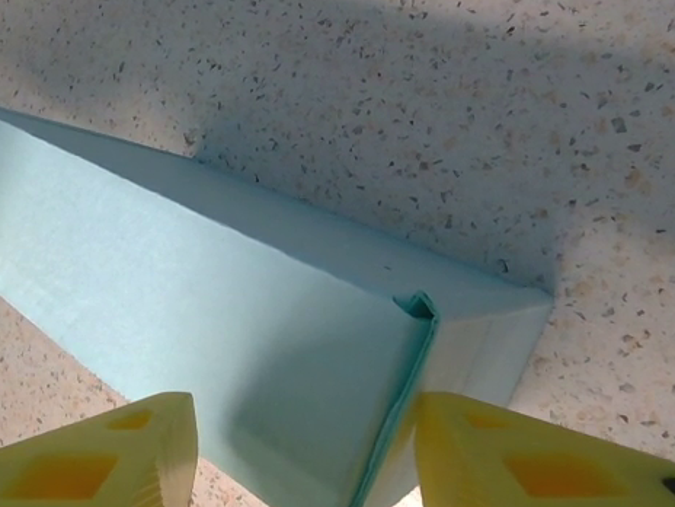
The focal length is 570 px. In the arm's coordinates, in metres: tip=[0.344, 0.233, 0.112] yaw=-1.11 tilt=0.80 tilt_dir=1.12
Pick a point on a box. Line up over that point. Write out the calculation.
Box: at (165, 276)
Spot straight below the gripper: (304, 420)
Gap right in the image ≈ -0.031 m
Gap up in the image ≈ 0.025 m
Image right, in the arm's axes = (cos(yaw), sin(yaw)) = (cos(-1.11), sin(-1.11)) = (0.445, -0.896)
Image up, in the arm's axes = (-sin(yaw), cos(yaw)) = (0.896, 0.445)
Move = gap right * image right + gap up * image up = -0.031 * (0.445, -0.896) + 0.025 * (0.896, 0.445) = (0.009, 0.039) m
Target = tip + move = (0.344, 0.233) + (0.009, 0.039) = (0.353, 0.272) m
Distance to move = sqrt(0.009^2 + 0.039^2) = 0.040 m
Lined up before the move (within 0.02 m)? 0.040 >= 0.02, so no
